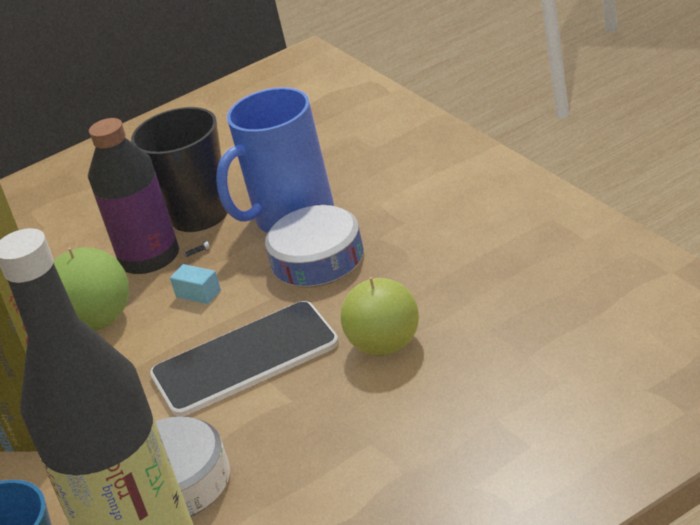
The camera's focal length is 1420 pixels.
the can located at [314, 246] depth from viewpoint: 1.2 m
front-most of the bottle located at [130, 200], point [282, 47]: the bottle located at [130, 200]
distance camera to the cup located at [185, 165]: 1.3 m
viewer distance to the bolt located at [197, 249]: 1.3 m
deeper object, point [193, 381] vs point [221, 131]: point [221, 131]
